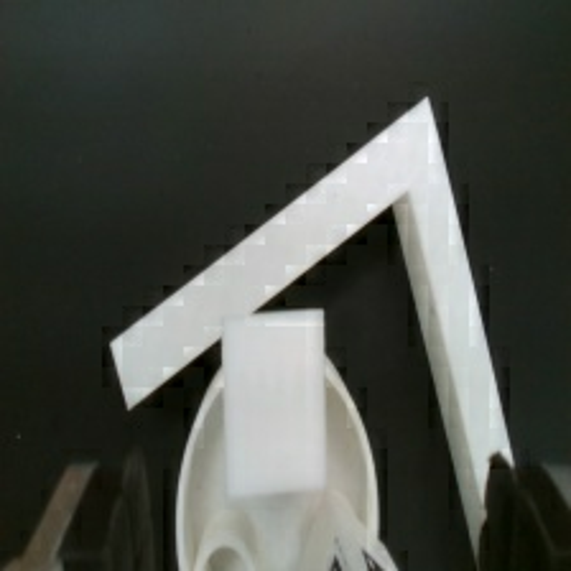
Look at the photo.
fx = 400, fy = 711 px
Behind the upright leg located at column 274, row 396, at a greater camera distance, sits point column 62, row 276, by 8.2 centimetres.
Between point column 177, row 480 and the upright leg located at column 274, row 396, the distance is 11.5 centimetres.
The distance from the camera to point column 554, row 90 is 23.9 centimetres.
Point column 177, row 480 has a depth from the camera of 23.0 centimetres.
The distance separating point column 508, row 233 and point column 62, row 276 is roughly 25.6 centimetres.
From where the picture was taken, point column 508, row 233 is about 24.0 centimetres away.
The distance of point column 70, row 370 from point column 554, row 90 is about 29.4 centimetres.
